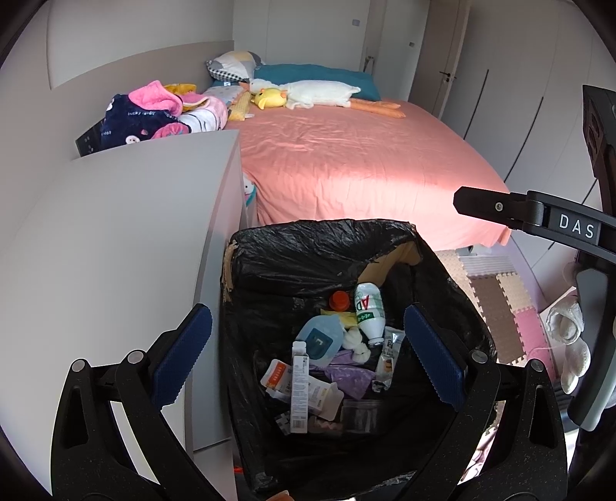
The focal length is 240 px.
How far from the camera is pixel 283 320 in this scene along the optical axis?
1.442ft

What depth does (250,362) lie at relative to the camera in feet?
1.233

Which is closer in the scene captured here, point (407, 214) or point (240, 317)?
point (240, 317)

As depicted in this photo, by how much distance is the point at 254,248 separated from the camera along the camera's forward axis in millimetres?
368

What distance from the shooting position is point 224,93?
122.0 cm

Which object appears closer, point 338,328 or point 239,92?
point 338,328

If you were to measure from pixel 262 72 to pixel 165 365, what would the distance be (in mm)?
2027

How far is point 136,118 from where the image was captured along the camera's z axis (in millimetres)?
444

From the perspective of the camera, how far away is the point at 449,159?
1.083m

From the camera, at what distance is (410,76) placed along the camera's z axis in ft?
9.747

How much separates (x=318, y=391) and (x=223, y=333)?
9.08 inches

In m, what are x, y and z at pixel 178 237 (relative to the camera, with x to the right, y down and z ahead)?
(-0.140, -0.009, 0.228)

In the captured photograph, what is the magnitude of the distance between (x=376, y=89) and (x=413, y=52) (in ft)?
8.045

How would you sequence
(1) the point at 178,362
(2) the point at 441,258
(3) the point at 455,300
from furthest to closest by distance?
1. (2) the point at 441,258
2. (3) the point at 455,300
3. (1) the point at 178,362

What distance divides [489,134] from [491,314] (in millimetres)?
1681

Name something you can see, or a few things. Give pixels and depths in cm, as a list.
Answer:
- bed [347, 162]: 92.5 cm
- bin bag [308, 251]: 39.1 cm

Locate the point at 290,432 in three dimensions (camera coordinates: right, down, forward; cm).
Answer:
(-3.2, 31.0, 30.3)

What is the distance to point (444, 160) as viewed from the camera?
42.27 inches
